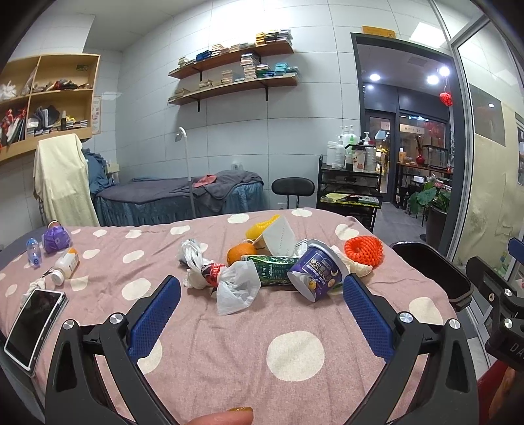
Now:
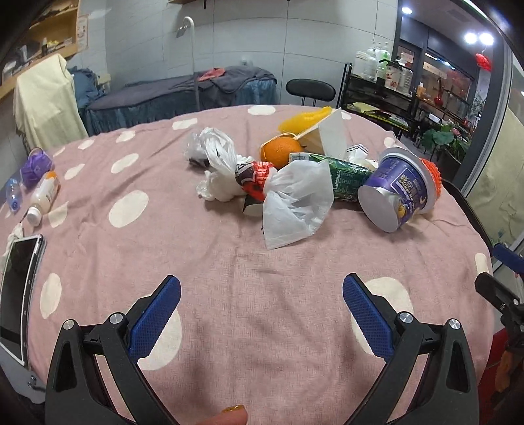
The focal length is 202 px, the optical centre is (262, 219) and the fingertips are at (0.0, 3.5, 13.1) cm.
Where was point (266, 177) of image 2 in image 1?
[218, 273]
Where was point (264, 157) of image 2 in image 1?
[228, 259]
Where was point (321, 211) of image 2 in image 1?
[252, 292]
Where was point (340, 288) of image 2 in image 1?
[264, 337]
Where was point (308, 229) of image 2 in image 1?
[244, 303]
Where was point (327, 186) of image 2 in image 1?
[254, 275]
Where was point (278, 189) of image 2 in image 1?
[226, 280]
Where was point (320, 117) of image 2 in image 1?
[266, 226]
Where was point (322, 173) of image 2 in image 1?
[248, 268]
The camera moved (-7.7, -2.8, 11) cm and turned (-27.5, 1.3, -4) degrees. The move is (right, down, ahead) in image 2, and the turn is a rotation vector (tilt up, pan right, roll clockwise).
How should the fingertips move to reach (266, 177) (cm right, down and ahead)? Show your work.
Match in image 1: (218, 273)
Lens distortion: small
Corrected for the turn = (218, 273) rotated by (27.5, -1.3, 4) degrees = (213, 171)
Disparity in x = 213 − 266 = -53 px
Pixels from centre = 213 − 262 = -49 px
Depth = (focal length × move right − pixels from centre × move ahead) ÷ disparity = (202 × (-7.7) − (-49) × 11) ÷ (-53) = (-1555.4 − (-539)) ÷ (-53) = -1016.4 ÷ (-53) = 19.2 cm
Right of the camera = (x − centre x) × depth ÷ focal length = (266 − 262) × 19.2 ÷ 202 = 0.4 cm
Down from the camera = (y − centre y) × depth ÷ focal length = (177 − 219) × 19.2 ÷ 202 = -4.0 cm
From the fingertips = (right, down, depth) − fingertips = (0.4, -4.0, 19.2) − (0.0, 3.5, 13.1) = (0.4, -7.5, 6.1) cm
Would the fingertips close on that exact spot? no
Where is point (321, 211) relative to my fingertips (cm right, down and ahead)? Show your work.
Match in image 1: (252, 292)
Lens distortion: small
Corrected for the turn = (252, 292) rotated by (27.5, -1.3, 4) degrees = (246, 191)
Disparity in x = 246 − 321 = -75 px
Pixels from centre = 246 − 262 = -16 px
Depth = (focal length × move right − pixels from centre × move ahead) ÷ disparity = (202 × (-7.7) − (-16) × 11) ÷ (-75) = (-1555.4 − (-176)) ÷ (-75) = -1379.4 ÷ (-75) = 18.4 cm
Right of the camera = (x − centre x) × depth ÷ focal length = (321 − 262) × 18.4 ÷ 202 = 5.4 cm
Down from the camera = (y − centre y) × depth ÷ focal length = (211 − 219) × 18.4 ÷ 202 = -0.7 cm
From the fingertips = (right, down, depth) − fingertips = (5.4, -0.7, 18.4) − (0.0, 3.5, 13.1) = (5.4, -4.2, 5.3) cm
Would the fingertips close on that exact spot? no
